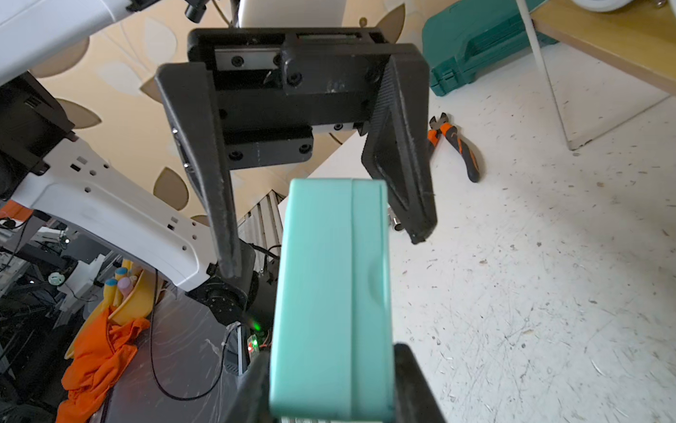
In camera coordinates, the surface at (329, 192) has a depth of eighty-three millimetres.
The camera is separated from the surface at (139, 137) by six hundred twenty-two millimetres.
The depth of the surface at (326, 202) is eighty-two millimetres.
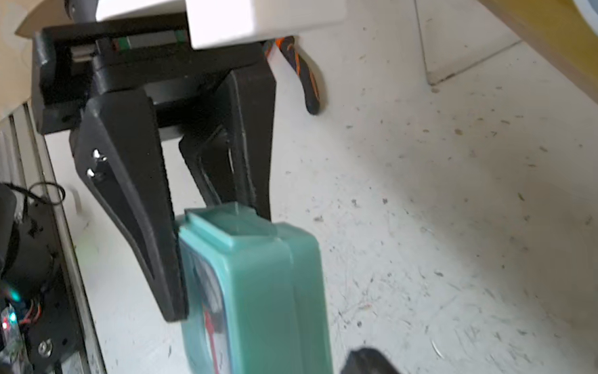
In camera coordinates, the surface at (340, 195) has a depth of four hundred nineteen millimetres.
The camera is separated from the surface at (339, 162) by four hundred thirty-three millimetres.
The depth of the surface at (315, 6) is one hundred eight millimetres.
